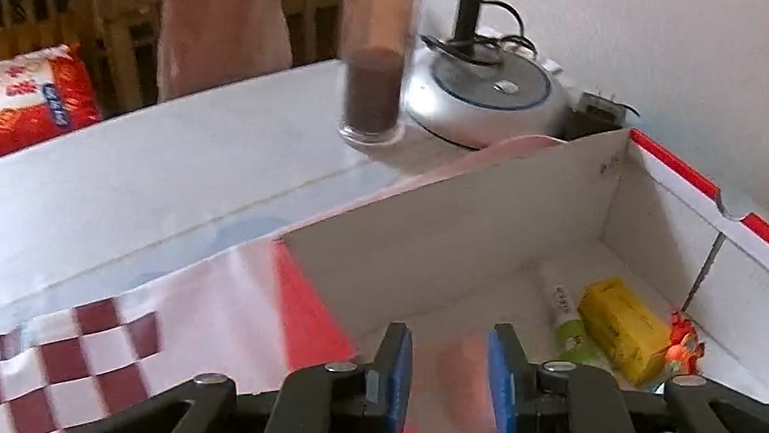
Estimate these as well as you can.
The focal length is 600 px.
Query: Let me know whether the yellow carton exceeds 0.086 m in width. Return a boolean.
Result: False
